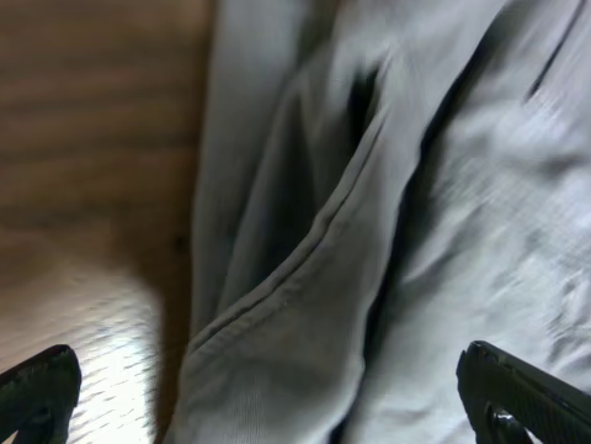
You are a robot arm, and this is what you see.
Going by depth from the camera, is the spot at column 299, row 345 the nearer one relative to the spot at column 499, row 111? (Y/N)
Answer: Y
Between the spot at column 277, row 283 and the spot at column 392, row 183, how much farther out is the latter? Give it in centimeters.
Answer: 2.7 centimetres
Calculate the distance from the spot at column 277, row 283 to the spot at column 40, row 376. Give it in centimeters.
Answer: 8.5 centimetres
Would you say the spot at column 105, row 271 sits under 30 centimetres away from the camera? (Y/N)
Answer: Y
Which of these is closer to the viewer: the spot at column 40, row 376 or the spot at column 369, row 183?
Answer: the spot at column 40, row 376
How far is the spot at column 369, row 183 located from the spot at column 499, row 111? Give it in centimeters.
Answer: 9.2 centimetres
